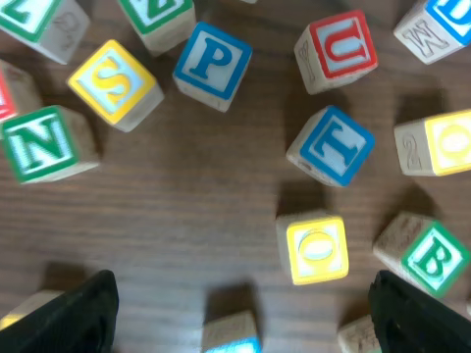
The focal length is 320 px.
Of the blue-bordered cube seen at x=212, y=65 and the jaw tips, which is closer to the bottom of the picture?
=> the jaw tips
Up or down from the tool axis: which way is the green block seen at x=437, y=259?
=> down
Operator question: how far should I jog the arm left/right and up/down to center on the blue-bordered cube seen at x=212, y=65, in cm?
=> 1.4 cm to the left, 5.3 cm up
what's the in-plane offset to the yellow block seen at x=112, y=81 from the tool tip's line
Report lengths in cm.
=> 6.1 cm to the left, 4.7 cm up
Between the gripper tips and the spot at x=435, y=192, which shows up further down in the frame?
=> the gripper tips
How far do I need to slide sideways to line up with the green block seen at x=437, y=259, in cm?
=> 10.4 cm to the right
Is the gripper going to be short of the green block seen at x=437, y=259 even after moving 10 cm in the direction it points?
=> no
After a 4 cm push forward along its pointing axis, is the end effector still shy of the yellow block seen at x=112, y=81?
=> yes
